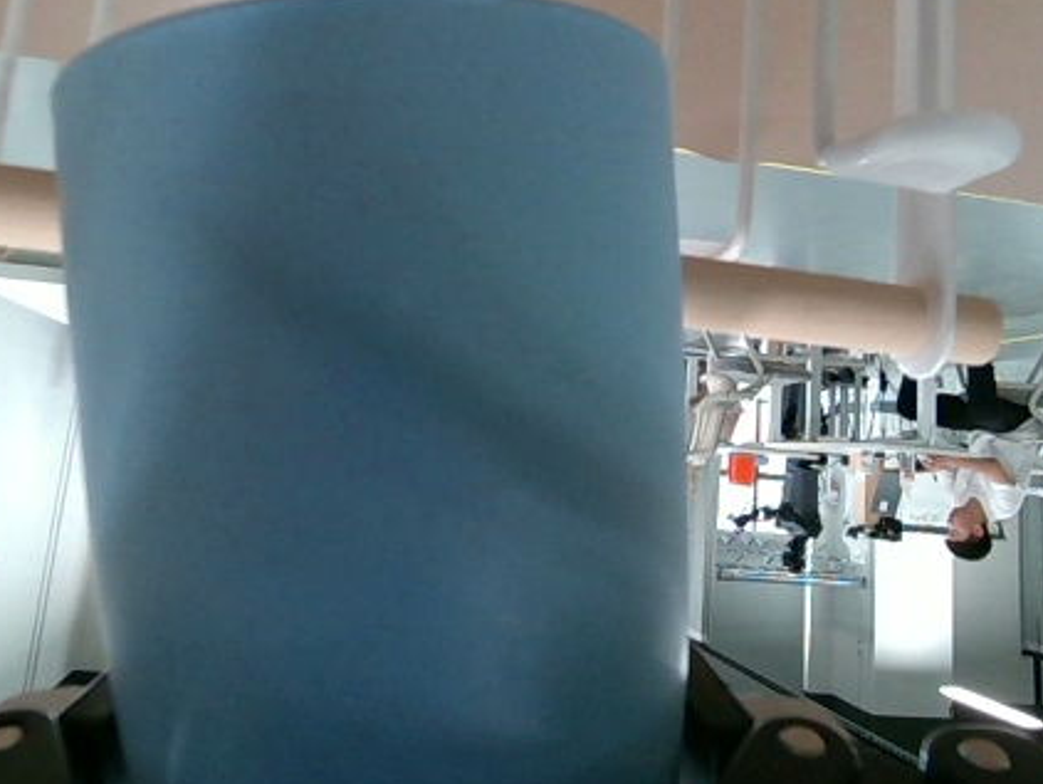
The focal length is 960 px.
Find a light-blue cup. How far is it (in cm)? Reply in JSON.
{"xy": [371, 421], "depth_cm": 8.9}
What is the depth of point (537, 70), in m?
0.093
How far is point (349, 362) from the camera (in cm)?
8.9
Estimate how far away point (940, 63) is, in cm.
16.0
